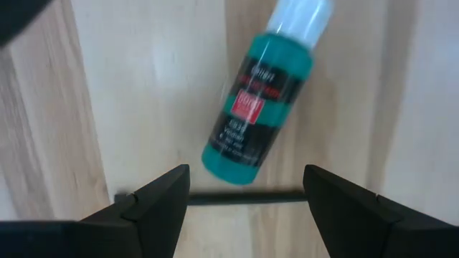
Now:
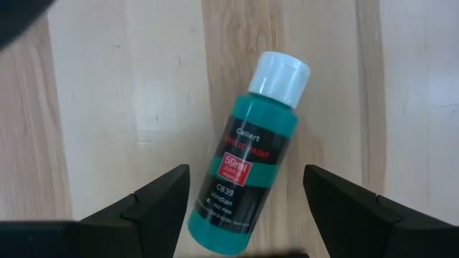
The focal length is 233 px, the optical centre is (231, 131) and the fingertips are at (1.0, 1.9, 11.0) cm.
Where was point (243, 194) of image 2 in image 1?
[254, 131]
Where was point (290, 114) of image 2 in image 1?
[307, 56]
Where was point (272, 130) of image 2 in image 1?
[287, 70]
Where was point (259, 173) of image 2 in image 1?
[270, 112]
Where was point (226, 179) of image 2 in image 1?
[239, 117]
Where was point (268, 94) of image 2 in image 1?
[286, 33]
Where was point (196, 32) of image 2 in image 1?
out of view
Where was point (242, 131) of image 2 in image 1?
[256, 70]
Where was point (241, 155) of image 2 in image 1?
[254, 93]
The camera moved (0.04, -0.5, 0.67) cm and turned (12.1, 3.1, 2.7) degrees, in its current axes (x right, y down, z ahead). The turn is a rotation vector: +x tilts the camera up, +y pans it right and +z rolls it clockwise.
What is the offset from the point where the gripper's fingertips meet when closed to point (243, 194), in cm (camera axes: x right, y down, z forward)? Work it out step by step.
In image 1: (254, 131)
Lens distortion: small
Corrected for the turn = (254, 131) rotated by (-12.1, -3.1, -2.7) degrees = (243, 180)
Shift in y = 180 - 194 = -14 px
Pixels from centre = 180 - 131 = 49 px
Depth = (focal length * move down - pixels from centre * move ahead) / shift = (233 * (-0.5) - 49 * 0.67) / (-14) = (-116.5 - 32.83) / (-14) = -149.33 / (-14) = 10.7 cm
Right of the camera = (x - centre x) * depth / focal length = (243 - 231) * 10.7 / 233 = 0.6 cm
Down from the camera = (y - centre y) * depth / focal length = (194 - 131) * 10.7 / 233 = 2.9 cm
From the fingertips = (right, down, depth) - fingertips = (0.6, 2.9, 10.7) - (1.0, 1.9, 11.0) = (-0.4, 1.0, -0.3) cm
Between the fingers? yes
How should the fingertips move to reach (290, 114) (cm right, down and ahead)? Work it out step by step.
In image 1: (307, 56)
Lens distortion: small
Corrected for the turn = (307, 56) rotated by (-12.1, -3.1, -2.7) degrees = (288, 105)
Shift in y = 105 - 114 = -9 px, too small to triangulate
Depth by eye ≈ 10.8 cm
Right of the camera = (x - centre x) * depth / focal length = (290 - 231) * 10.8 / 233 = 2.7 cm
Down from the camera = (y - centre y) * depth / focal length = (114 - 131) * 10.8 / 233 = -0.8 cm
From the fingertips = (right, down, depth) - fingertips = (2.7, -0.8, 10.8) - (1.0, 1.9, 11.0) = (1.7, -2.7, -0.2) cm
Between the fingers? no
